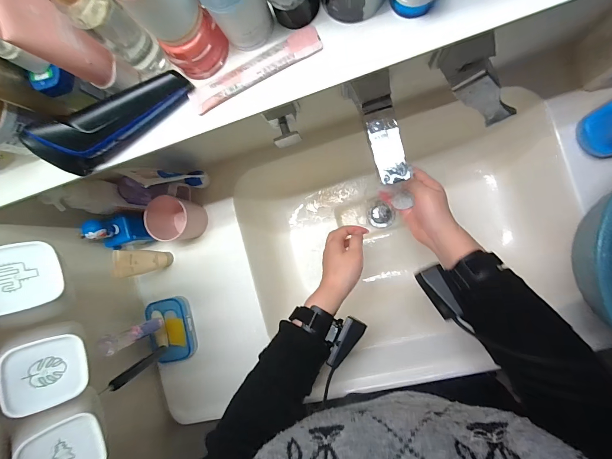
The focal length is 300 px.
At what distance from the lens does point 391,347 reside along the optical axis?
0.519 m

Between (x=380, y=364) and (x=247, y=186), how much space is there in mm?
410

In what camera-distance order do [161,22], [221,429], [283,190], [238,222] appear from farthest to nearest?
[283,190] > [238,222] > [221,429] > [161,22]

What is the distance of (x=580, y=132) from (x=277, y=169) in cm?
50.8

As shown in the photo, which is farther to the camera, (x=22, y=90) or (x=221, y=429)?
(x=221, y=429)

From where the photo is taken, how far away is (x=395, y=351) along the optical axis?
0.514 metres

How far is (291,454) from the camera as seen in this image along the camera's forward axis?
24.2cm

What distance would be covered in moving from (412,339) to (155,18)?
21.26 inches

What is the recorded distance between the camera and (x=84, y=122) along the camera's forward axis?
26.8 cm

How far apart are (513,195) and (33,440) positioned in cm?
74.0

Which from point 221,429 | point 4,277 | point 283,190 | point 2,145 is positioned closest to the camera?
point 4,277

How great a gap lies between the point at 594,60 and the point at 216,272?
0.673 metres

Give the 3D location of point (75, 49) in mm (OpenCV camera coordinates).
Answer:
(-177, -139, 229)

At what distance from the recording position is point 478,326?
1.198 feet

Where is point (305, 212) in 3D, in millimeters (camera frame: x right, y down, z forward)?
(-1, -39, 679)

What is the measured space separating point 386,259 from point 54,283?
567mm

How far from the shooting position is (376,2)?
0.249 metres

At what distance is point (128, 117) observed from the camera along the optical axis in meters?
0.281

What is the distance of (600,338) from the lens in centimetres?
43.6

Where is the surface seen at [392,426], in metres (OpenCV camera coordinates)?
(0.076, 0.172, 0.260)

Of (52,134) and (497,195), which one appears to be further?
(497,195)

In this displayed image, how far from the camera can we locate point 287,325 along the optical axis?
39.0cm

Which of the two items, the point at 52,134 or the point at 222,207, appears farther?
the point at 222,207
